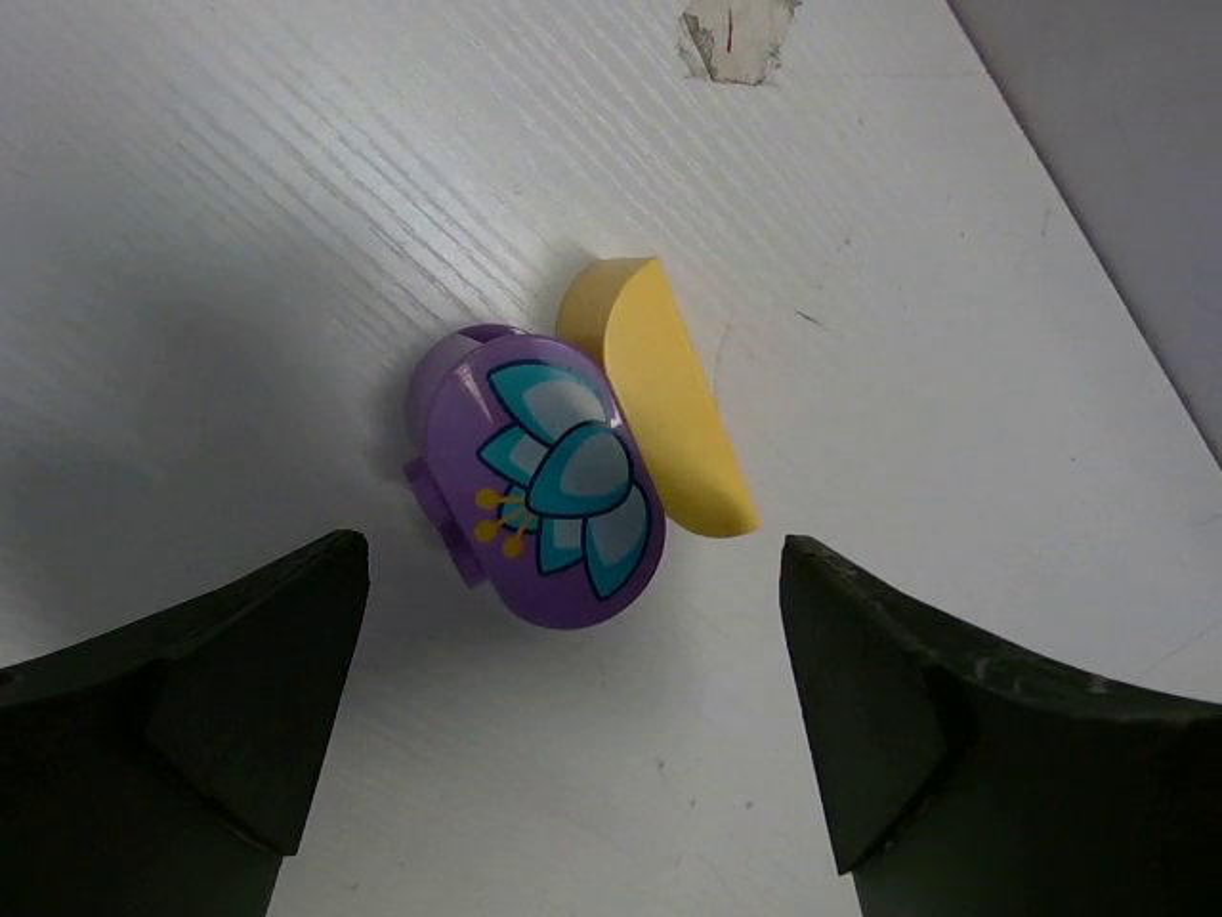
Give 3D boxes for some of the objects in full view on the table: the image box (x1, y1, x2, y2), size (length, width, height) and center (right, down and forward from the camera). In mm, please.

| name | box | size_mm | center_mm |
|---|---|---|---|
| yellow half-round block | [558, 258, 760, 537] | [62, 19, 32] | [7, -12, 168] |
| purple plastic toy | [407, 325, 666, 629] | [63, 42, 33] | [-20, 3, 161] |

